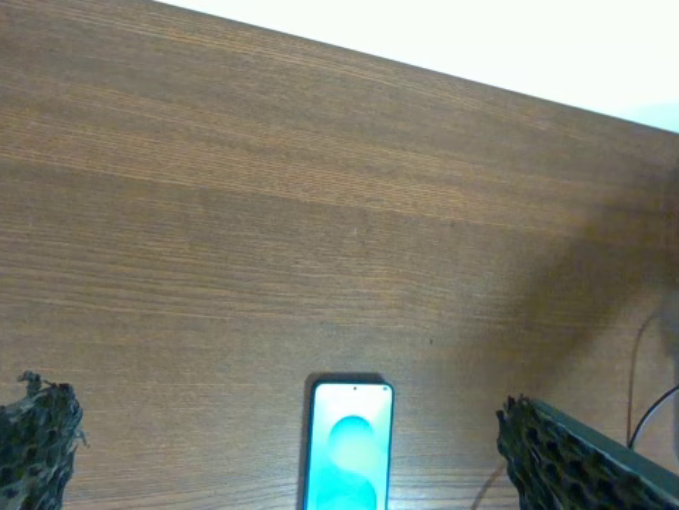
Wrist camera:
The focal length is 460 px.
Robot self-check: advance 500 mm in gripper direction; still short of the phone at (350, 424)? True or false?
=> false
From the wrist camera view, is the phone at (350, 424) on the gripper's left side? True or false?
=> false
